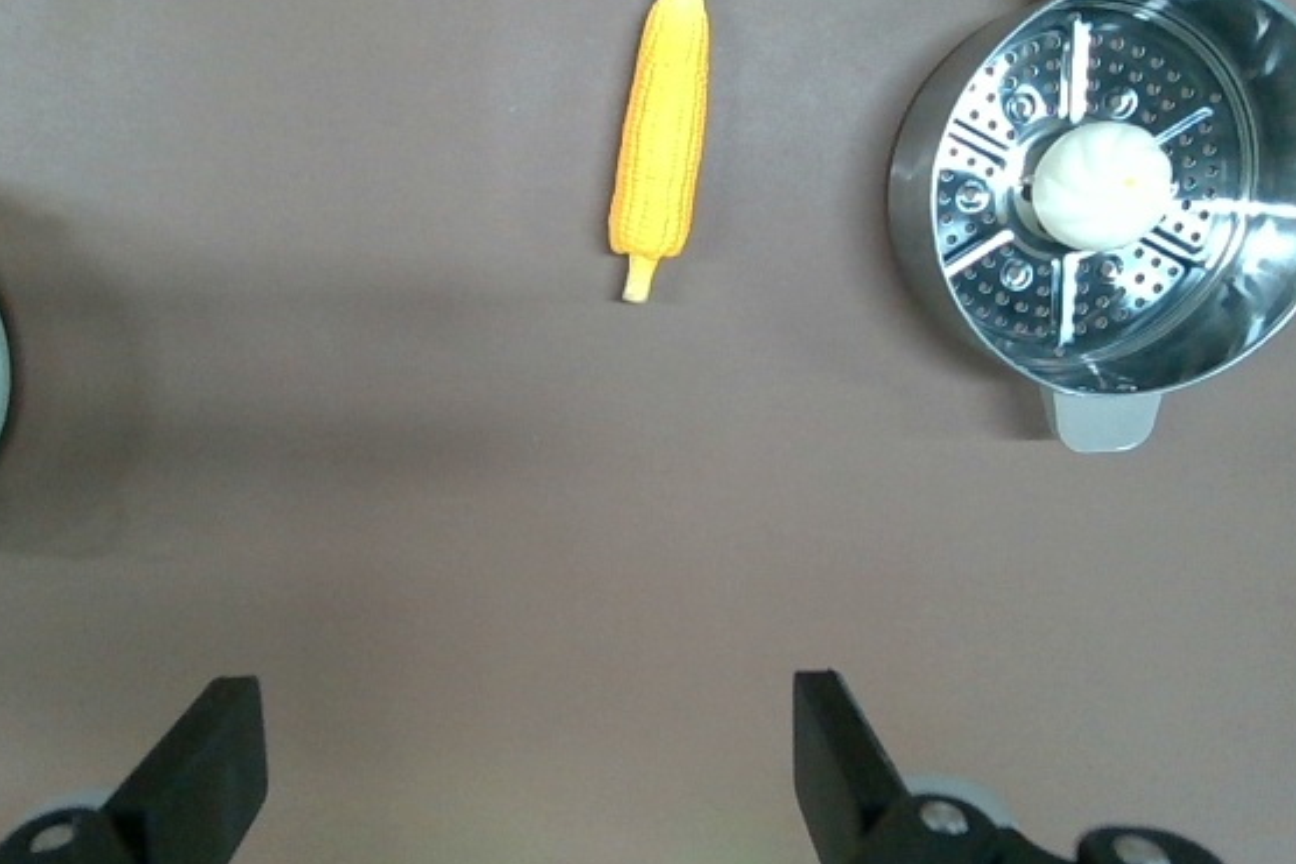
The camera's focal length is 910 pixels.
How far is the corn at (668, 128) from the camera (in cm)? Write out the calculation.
Physical size: about 4.6 cm
Opposite edges: (626, 122), (702, 134)
Size in pixels = sqrt((702 - 626)^2 + (134 - 122)^2) = 77 px
Distance from the camera = focal length * physical size / size in pixels = 910 * 4.6 / 77 = 54.4 cm
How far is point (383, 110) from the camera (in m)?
0.57
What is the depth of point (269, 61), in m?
0.56
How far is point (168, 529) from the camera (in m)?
0.62
